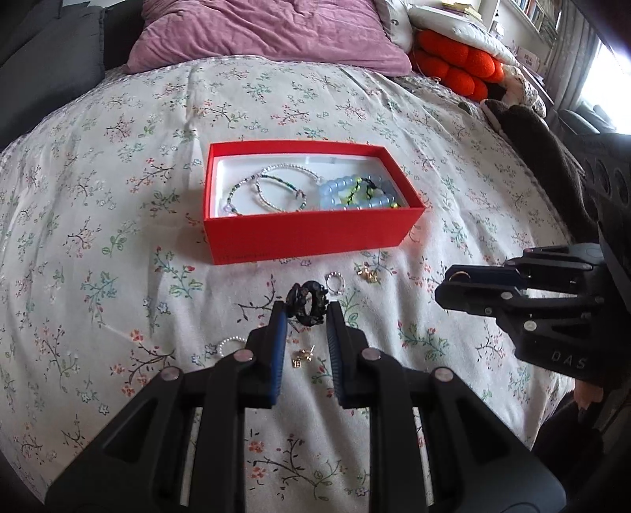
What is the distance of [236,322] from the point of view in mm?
168

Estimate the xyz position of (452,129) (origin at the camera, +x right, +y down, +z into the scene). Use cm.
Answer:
(32.1, -25.9, 41.2)

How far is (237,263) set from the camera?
195 mm

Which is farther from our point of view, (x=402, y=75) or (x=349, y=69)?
(x=402, y=75)

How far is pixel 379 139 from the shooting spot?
1.091 ft

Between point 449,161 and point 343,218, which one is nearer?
point 343,218

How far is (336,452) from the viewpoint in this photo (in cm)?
12.2

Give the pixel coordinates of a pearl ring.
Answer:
[231, 343]

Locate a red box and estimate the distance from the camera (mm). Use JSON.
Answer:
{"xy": [311, 233], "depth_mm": 184}

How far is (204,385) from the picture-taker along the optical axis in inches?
2.65

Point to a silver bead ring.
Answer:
(335, 283)

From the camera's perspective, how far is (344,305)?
0.631 ft

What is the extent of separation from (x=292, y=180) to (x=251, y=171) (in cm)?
3.8

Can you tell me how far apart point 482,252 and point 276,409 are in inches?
11.49

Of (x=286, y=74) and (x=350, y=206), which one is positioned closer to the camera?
(x=350, y=206)

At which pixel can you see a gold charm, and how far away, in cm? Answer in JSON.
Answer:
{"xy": [368, 274], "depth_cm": 20.7}

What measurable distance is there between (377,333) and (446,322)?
0.239ft

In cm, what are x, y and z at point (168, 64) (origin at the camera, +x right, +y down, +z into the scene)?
(-33.2, -44.6, 38.8)

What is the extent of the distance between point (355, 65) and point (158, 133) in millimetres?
574

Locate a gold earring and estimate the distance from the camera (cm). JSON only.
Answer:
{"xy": [303, 355], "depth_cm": 16.4}

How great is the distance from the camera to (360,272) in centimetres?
20.7

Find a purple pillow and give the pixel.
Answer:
(267, 31)

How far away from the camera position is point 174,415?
5.1 centimetres
